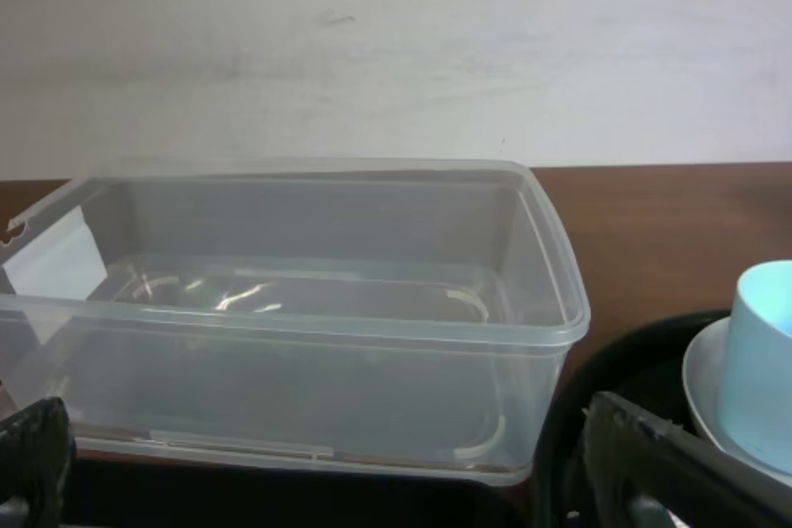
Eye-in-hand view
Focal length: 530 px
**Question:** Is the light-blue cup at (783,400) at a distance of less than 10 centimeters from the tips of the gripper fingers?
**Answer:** no

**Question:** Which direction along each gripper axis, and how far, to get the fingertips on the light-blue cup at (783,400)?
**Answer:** right: 20.4 centimeters, down: 9.8 centimeters and forward: 10.9 centimeters

